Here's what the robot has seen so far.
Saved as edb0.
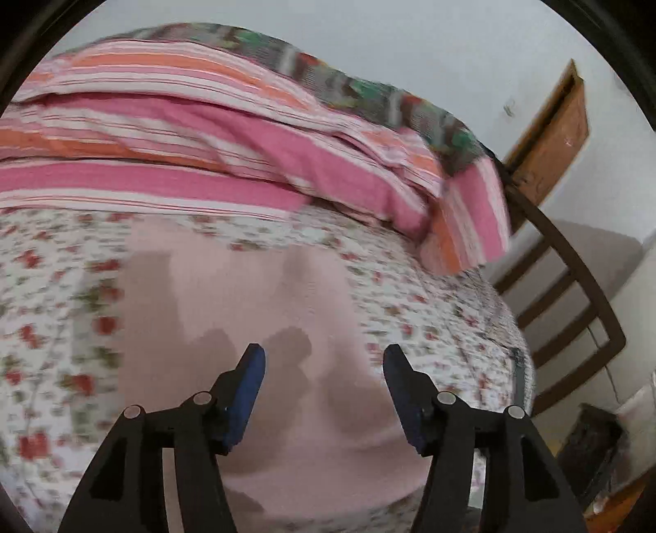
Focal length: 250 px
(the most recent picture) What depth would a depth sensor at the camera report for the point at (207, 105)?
0.270 m

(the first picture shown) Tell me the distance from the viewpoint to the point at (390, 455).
0.195 m

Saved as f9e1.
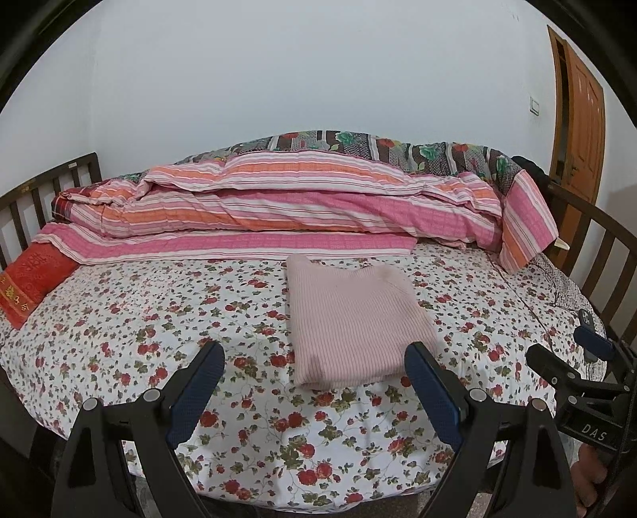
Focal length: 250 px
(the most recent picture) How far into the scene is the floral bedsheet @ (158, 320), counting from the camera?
0.360 m

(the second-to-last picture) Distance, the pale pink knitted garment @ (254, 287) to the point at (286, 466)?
0.179 m

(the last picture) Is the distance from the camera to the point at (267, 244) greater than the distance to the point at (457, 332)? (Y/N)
Y

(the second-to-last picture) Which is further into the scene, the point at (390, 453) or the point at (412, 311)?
the point at (412, 311)

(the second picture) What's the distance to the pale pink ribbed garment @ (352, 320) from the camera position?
0.379 m

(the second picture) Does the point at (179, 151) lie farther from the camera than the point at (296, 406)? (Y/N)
Y

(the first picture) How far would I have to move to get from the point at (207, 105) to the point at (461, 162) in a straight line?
0.541 m

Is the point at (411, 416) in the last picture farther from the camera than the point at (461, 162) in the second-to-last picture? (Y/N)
N

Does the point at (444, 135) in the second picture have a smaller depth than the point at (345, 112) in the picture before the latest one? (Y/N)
N

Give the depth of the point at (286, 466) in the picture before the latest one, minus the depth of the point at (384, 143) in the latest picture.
-0.564 m

